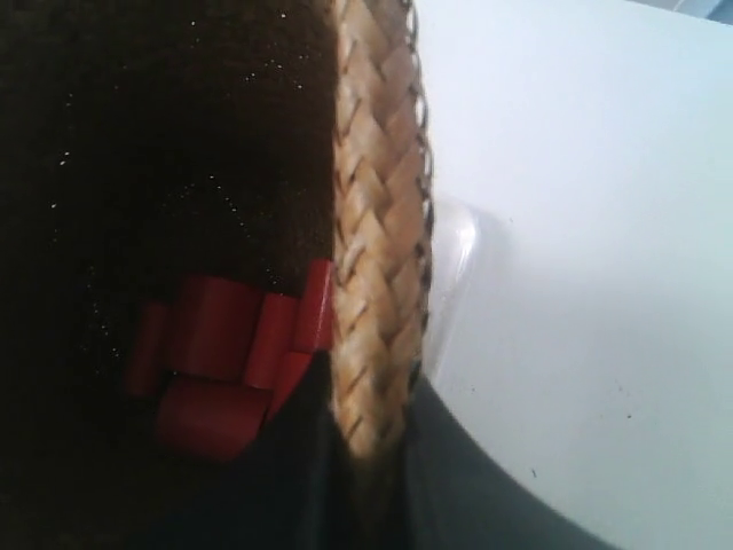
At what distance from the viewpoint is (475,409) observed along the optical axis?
37.6 centimetres

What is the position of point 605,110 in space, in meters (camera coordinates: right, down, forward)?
(0.189, -0.110, 0.447)

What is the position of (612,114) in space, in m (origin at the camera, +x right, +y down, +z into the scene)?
(0.194, -0.107, 0.446)

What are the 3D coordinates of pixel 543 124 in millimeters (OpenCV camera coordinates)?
(139, -98, 443)

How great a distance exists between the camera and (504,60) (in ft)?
1.51

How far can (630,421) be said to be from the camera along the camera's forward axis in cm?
37.7

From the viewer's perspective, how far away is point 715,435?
0.38 m

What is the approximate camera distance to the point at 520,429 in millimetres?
373

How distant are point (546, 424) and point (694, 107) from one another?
0.909 feet

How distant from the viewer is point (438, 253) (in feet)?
1.34

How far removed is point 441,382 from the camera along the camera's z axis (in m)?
0.38

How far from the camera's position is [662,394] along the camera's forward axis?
15.04 inches

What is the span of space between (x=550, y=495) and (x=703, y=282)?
0.19m

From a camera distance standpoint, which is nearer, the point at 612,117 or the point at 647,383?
the point at 647,383

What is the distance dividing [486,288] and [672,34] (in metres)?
0.27

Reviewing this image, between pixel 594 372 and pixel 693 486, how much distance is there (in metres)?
0.09

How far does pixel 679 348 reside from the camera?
391 mm

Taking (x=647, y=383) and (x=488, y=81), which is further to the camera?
(x=488, y=81)

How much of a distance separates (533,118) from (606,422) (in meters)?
0.23

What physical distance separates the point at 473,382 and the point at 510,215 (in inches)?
4.92

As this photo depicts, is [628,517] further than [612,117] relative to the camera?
No
